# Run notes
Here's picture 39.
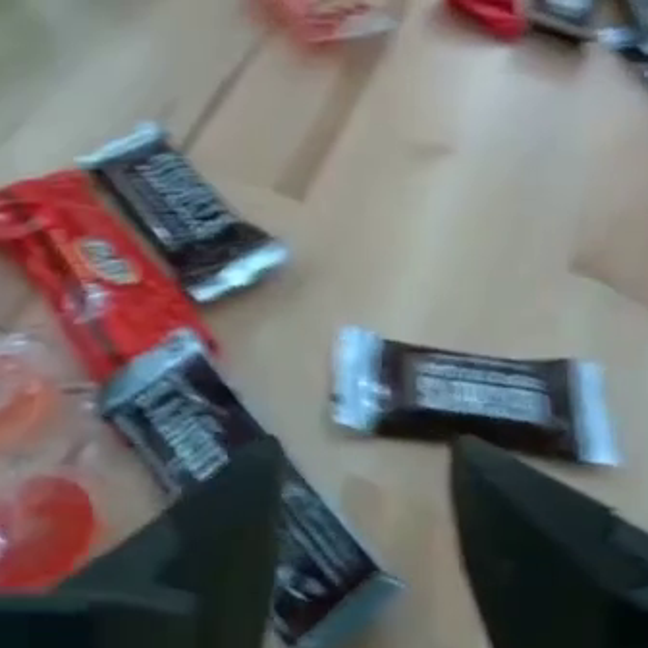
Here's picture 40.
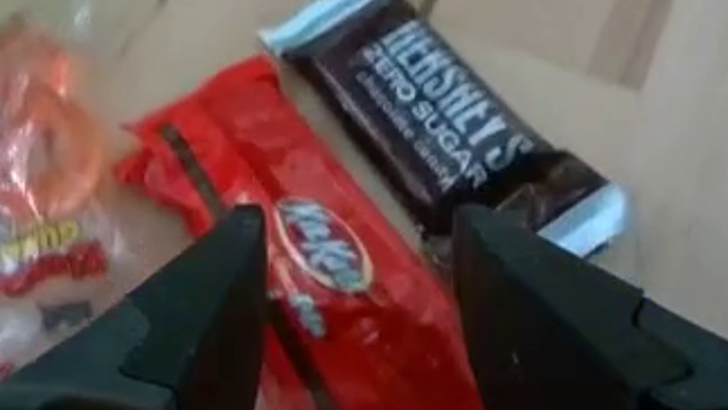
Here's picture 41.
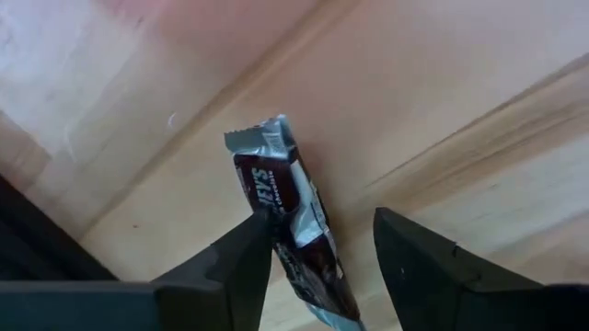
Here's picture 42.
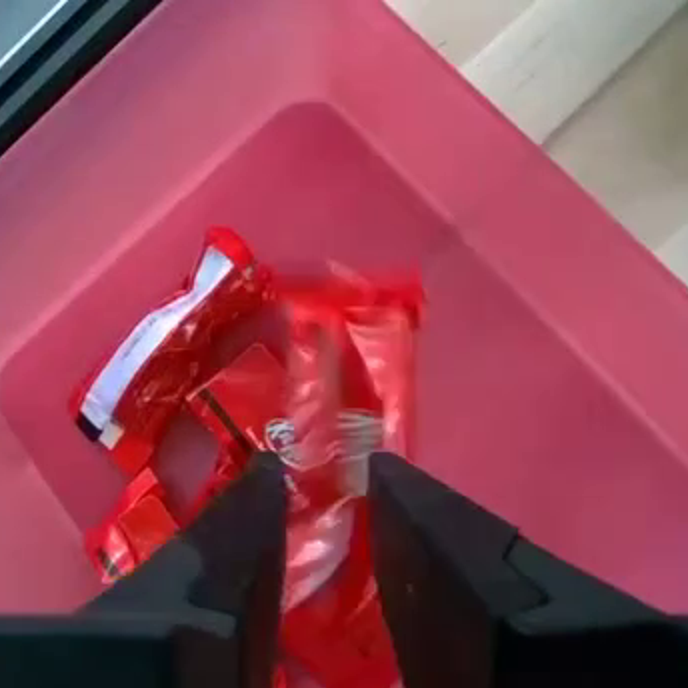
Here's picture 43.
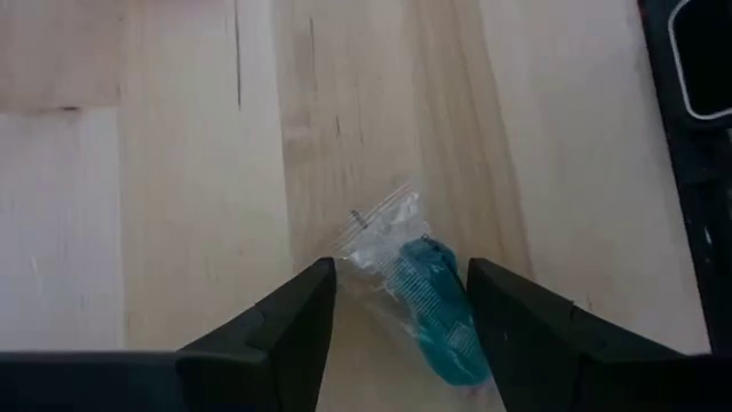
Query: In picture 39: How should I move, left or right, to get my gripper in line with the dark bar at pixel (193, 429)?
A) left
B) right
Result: A
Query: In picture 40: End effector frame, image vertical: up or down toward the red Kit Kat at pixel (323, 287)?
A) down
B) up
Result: A
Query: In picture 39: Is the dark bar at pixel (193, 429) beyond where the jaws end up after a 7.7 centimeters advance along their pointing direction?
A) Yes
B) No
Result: B
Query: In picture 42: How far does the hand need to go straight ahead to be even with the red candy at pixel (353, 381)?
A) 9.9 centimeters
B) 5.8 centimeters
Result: B
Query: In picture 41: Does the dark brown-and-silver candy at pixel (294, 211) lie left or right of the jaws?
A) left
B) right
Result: A
